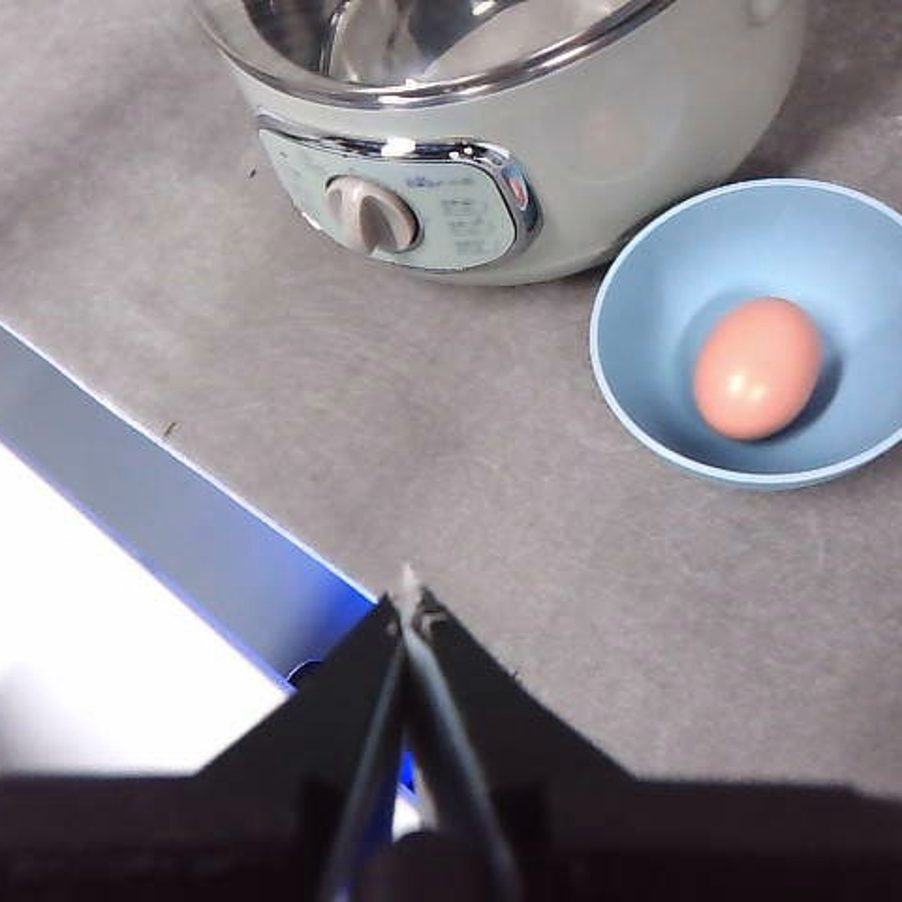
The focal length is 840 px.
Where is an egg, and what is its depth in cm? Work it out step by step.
Pixel: (756, 369)
Opposite edges: (724, 435), (791, 301)
Size in the image = √((791 - 724)² + (435 - 301)²) = 150 px
True size ≈ 5.6 cm
Distance from the camera = focal length × true size / size in the image = 840 × 5.6 / 150 = 31.4 cm
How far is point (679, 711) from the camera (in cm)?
31.5
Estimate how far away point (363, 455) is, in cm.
39.7
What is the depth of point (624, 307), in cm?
33.4
